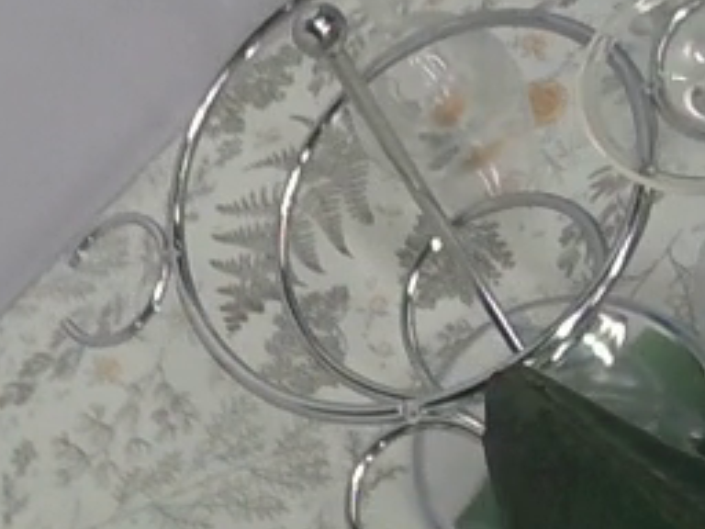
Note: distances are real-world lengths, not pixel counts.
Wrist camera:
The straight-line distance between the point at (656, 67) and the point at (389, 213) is 31.0 centimeters.
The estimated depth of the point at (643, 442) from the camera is 11.9 centimeters.
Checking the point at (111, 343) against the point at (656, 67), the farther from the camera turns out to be the point at (111, 343).
